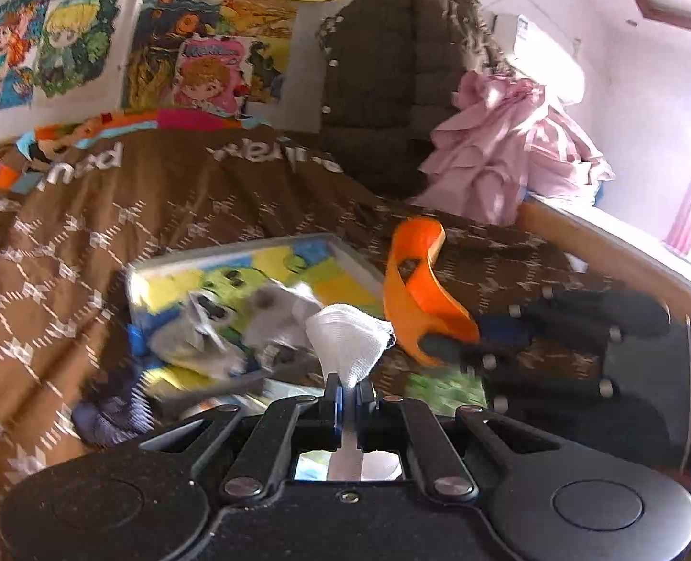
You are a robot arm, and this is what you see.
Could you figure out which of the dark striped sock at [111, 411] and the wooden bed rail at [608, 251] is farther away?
The wooden bed rail

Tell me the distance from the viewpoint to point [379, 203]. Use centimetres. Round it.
Approx. 66 centimetres

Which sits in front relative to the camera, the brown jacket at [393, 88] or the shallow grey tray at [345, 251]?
The shallow grey tray

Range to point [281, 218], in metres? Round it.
Approx. 0.63 metres

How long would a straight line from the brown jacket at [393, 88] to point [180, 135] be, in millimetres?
Approx. 508 millimetres

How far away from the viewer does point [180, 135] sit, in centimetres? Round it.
Approx. 63 centimetres

